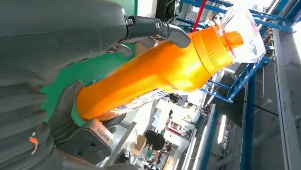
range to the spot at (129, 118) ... 1320 mm
